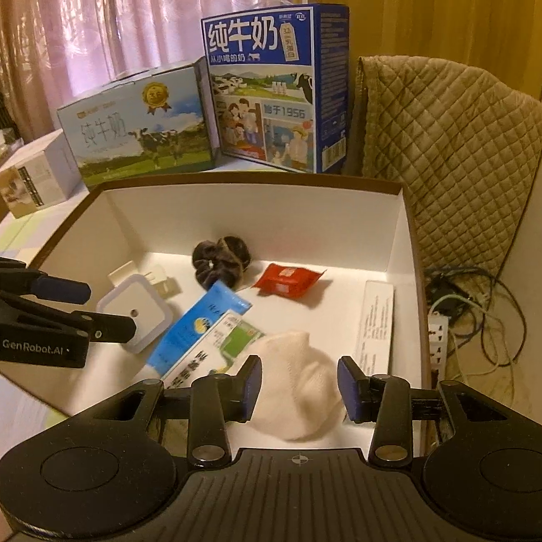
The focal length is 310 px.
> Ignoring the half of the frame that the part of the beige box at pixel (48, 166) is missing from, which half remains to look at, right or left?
left
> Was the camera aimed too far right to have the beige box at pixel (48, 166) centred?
yes
